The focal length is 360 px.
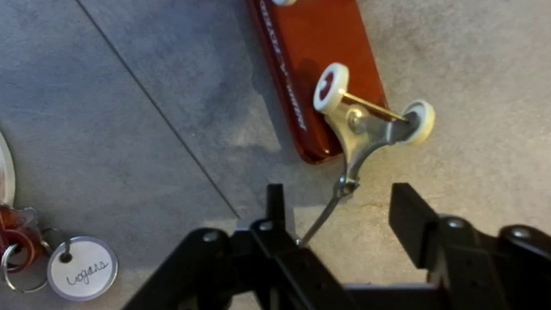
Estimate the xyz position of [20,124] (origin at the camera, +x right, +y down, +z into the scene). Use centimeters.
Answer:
(-12.4, -1.5, 17.4)

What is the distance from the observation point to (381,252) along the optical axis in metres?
0.20

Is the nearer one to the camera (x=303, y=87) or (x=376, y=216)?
(x=303, y=87)

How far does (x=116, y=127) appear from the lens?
0.18 metres

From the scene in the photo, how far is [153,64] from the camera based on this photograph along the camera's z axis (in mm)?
181

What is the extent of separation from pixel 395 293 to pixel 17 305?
183mm

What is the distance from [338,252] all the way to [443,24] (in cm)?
13.5

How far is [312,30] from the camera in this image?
0.16 metres

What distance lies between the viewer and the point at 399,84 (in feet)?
0.64

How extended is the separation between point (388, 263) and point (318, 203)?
5.2 centimetres

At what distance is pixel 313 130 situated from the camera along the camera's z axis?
163mm

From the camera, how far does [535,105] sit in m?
0.21

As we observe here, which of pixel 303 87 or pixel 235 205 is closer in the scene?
pixel 303 87

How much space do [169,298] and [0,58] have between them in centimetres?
15.7

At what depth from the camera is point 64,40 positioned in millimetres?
176

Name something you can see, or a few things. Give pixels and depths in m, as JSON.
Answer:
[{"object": "cart", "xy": [330, 38], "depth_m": 0.166}]

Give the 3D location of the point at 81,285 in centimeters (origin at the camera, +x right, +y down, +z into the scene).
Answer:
(-9.6, 6.4, 17.5)

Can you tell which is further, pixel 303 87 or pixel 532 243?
pixel 303 87
